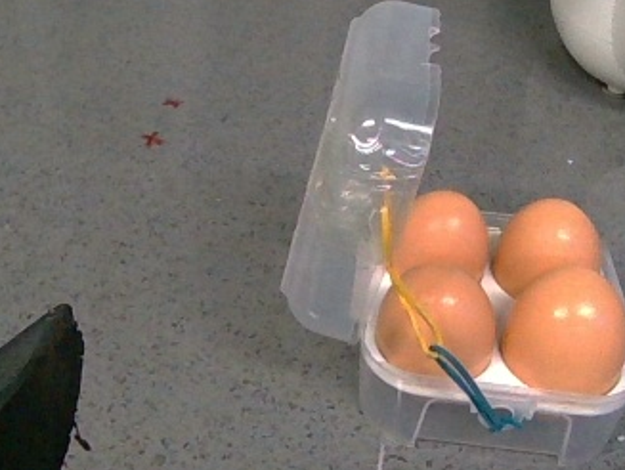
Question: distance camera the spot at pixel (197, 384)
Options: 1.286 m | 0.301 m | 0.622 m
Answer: 0.301 m

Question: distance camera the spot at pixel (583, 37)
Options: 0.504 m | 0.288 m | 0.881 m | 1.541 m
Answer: 0.504 m

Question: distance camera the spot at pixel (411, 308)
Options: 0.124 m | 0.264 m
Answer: 0.264 m

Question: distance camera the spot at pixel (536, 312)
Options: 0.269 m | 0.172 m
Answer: 0.269 m

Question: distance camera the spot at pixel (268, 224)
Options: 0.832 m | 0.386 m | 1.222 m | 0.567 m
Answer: 0.386 m

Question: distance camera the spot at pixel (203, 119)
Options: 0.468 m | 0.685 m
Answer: 0.468 m

